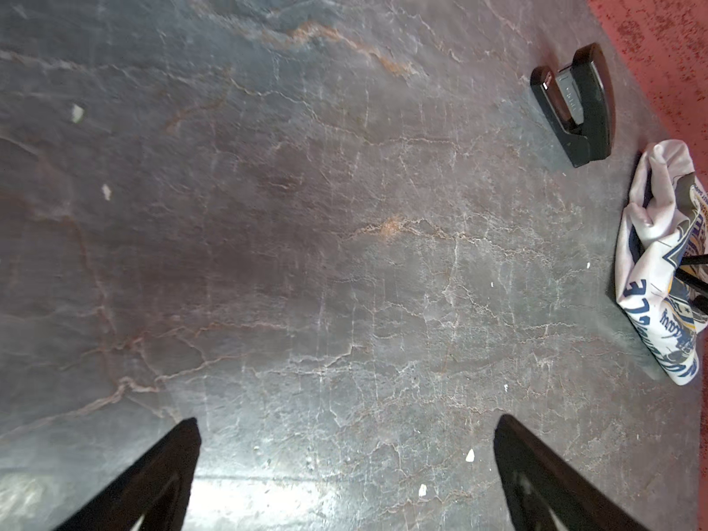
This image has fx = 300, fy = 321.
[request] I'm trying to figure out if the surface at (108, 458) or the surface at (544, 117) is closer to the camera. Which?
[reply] surface at (108, 458)
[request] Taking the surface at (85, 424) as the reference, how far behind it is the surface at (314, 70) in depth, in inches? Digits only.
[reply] 2.2
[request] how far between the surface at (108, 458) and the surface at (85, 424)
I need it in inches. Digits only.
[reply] 0.6
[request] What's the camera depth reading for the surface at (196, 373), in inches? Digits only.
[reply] 5.2
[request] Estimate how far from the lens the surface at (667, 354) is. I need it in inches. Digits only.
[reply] 16.1
